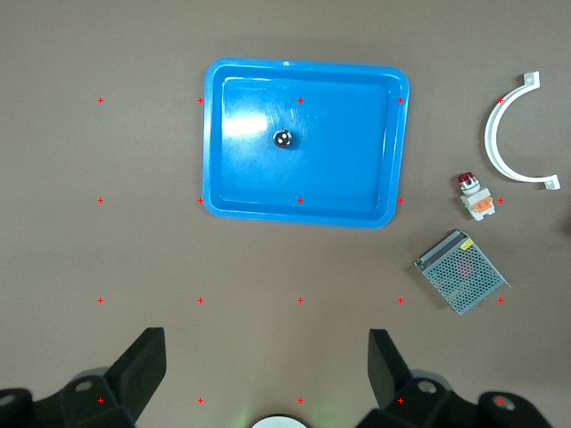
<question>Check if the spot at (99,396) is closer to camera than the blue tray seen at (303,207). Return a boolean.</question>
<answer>True</answer>
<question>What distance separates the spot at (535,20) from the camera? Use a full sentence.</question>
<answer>The photo places the spot at (535,20) at a depth of 55.2 cm.</answer>
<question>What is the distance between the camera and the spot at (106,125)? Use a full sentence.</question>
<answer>By my estimate, the spot at (106,125) is 61.8 cm from the camera.</answer>
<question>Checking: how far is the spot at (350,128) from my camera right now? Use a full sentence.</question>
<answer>The distance between the lens and the spot at (350,128) is 59.8 cm.</answer>
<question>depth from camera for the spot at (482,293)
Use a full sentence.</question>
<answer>From the lens, the spot at (482,293) is about 60.3 cm away.</answer>
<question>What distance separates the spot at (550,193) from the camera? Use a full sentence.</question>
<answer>In camera coordinates, the spot at (550,193) has a depth of 60.1 cm.</answer>
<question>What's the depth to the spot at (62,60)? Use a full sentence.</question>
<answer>From the viewpoint of this photo, the spot at (62,60) is 60.0 cm away.</answer>
